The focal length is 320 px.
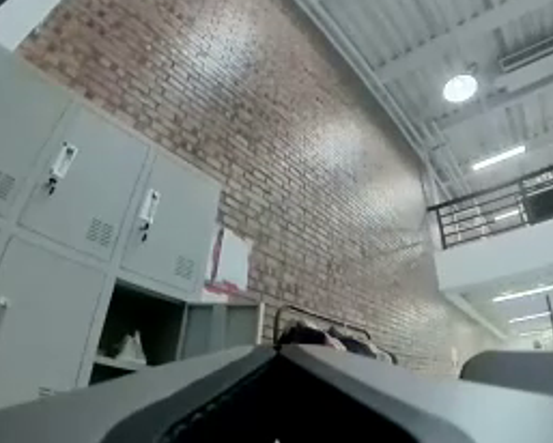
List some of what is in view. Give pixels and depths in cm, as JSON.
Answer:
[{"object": "open locker", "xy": [130, 338], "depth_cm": 86.3}]

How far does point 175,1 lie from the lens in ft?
6.022

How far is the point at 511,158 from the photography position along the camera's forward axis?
5.211 metres

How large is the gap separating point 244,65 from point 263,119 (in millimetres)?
461

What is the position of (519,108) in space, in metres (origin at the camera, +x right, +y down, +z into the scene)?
(4.076, -1.754, 4.510)

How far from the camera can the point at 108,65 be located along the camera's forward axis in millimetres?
1368

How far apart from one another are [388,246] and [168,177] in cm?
266.0

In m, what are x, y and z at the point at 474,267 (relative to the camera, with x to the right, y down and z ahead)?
(2.564, 0.651, 3.924)

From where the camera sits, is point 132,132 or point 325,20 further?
point 325,20

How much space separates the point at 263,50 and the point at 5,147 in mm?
2302

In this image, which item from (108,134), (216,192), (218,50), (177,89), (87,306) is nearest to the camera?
(87,306)

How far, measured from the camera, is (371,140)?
3.690 metres

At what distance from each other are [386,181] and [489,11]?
2793 millimetres

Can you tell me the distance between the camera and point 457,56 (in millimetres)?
4048

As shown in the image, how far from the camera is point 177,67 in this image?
1.713 metres

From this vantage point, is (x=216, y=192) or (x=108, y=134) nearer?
(x=108, y=134)

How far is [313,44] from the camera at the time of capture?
131.58 inches

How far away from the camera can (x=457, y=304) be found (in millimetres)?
4580
